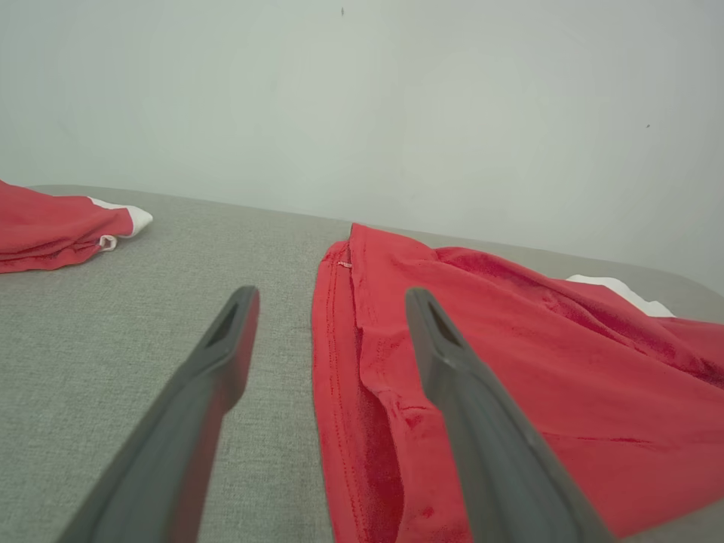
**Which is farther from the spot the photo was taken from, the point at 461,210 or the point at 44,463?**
The point at 461,210

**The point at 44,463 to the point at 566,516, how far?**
~21.6 centimeters

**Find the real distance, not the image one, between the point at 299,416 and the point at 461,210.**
~58.8 centimeters

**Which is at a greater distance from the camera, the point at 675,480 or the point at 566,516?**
The point at 675,480

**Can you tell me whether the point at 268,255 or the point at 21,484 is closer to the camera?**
The point at 21,484

